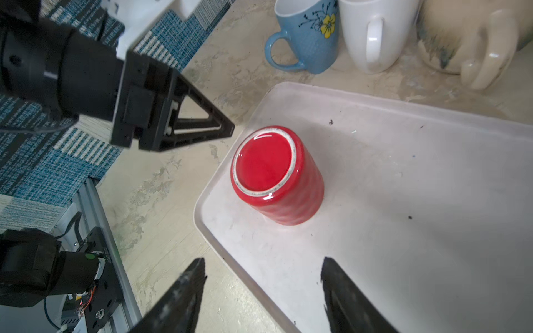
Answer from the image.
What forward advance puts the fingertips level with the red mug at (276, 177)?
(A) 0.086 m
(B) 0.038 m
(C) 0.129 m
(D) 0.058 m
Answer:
(A) 0.086 m
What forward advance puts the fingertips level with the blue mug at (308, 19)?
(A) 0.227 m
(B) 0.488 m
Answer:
(A) 0.227 m
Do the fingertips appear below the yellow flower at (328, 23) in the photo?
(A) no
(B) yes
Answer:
(B) yes
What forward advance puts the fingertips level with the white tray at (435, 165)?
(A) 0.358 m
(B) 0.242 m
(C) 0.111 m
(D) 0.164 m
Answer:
(C) 0.111 m
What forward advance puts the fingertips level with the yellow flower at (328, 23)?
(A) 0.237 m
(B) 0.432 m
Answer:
(A) 0.237 m
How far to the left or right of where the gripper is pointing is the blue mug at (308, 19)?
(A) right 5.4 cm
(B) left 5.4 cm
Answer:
(A) right 5.4 cm
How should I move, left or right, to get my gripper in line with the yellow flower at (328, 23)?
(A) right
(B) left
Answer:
(A) right
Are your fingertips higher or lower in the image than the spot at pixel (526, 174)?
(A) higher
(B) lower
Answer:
(B) lower
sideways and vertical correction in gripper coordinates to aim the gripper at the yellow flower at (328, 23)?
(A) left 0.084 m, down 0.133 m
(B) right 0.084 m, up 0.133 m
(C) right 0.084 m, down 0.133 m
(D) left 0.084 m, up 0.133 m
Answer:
(B) right 0.084 m, up 0.133 m
